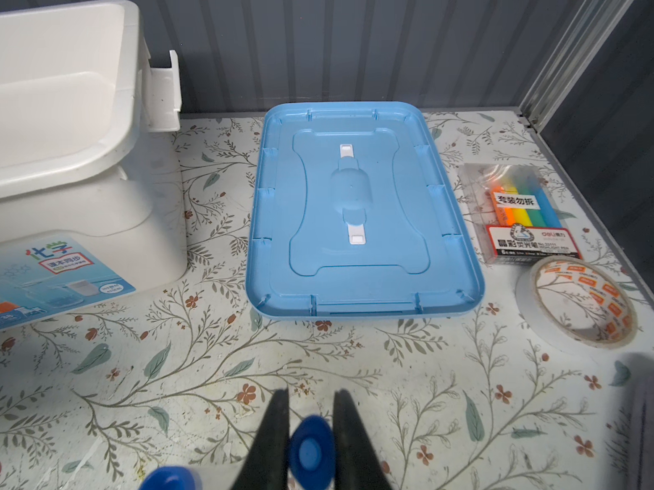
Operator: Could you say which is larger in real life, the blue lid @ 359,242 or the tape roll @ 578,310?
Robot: The blue lid
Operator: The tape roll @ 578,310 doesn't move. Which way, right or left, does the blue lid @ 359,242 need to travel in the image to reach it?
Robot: Right
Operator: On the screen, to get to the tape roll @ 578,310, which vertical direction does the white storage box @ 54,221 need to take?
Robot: Down
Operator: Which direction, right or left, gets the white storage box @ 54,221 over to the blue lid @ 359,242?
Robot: Right
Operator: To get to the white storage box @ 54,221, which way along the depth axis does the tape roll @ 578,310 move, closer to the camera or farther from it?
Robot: Closer
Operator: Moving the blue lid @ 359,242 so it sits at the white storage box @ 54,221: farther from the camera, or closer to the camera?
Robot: Closer
